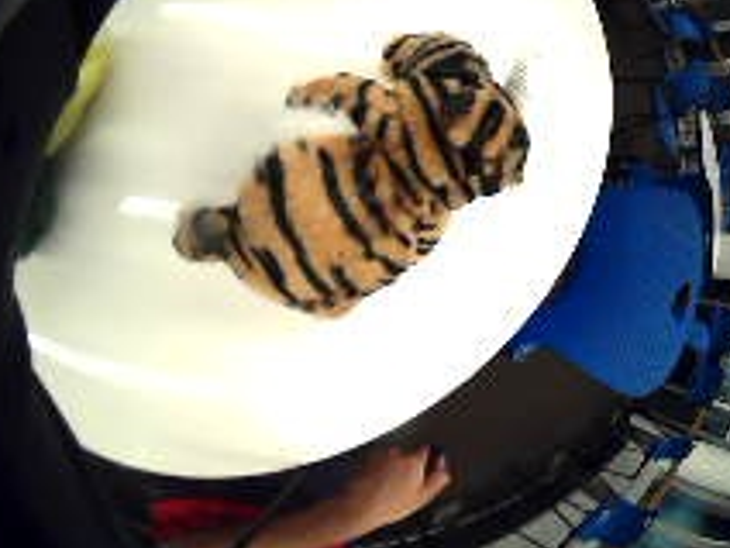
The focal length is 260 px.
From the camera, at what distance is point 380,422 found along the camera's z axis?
183 millimetres

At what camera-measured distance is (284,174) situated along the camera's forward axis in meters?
0.072

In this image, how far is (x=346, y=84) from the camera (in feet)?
0.251

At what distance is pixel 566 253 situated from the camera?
217 millimetres

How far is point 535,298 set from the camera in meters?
0.213

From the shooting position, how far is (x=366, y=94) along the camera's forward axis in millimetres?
77
